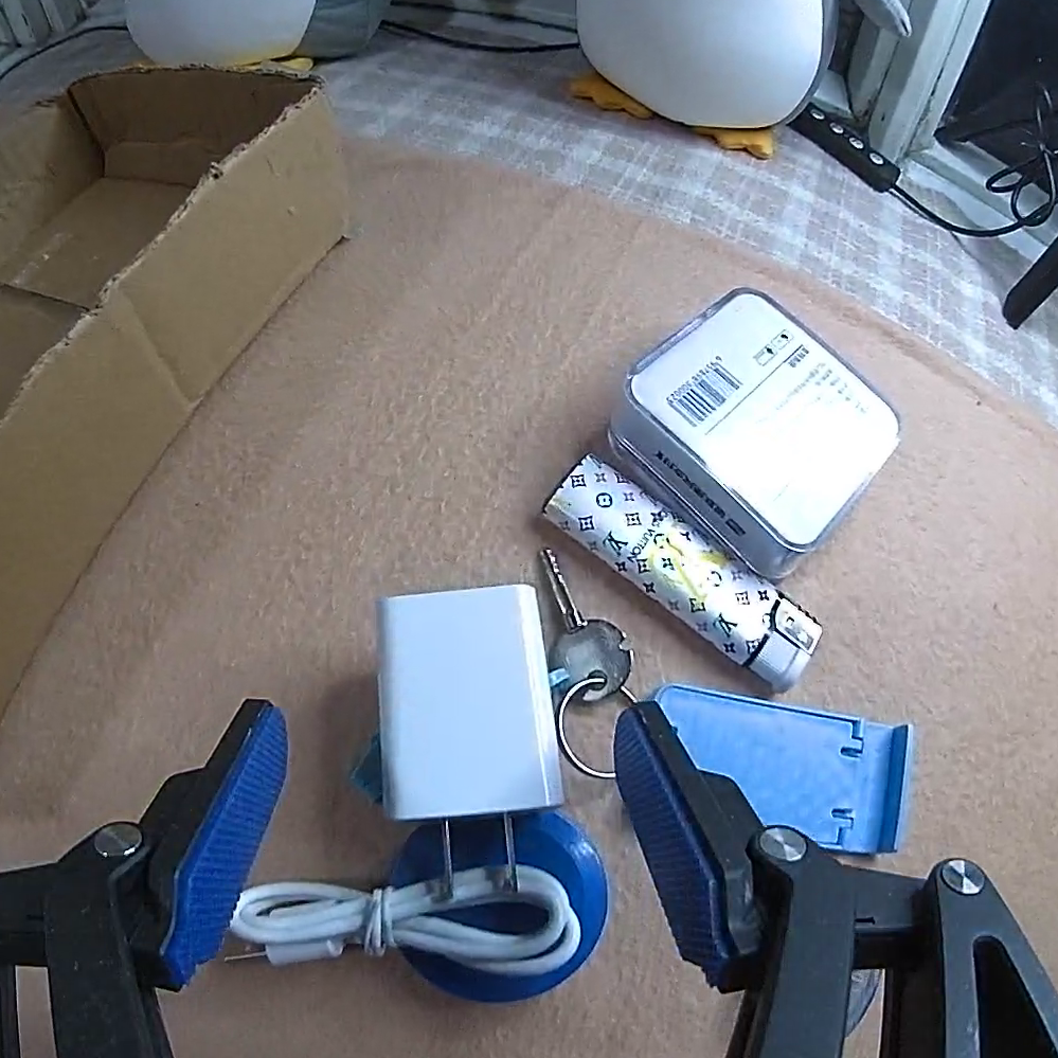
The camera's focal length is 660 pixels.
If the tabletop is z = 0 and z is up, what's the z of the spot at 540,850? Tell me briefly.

Its height is 16 mm.

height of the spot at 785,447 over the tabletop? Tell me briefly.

It's 25 mm up.

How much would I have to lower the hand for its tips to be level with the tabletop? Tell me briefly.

I'd estimate 29 mm.

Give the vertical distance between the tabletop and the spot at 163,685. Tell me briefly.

It's 0 mm up.

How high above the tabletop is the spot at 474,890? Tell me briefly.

Its height is 23 mm.

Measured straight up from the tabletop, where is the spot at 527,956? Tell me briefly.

It's 24 mm up.

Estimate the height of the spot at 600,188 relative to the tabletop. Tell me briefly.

It's 0 mm up.

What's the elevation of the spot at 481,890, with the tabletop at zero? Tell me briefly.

It's 23 mm up.

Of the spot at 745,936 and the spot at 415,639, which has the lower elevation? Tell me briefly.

It's the spot at 415,639.

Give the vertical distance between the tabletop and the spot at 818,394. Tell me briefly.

Its height is 25 mm.

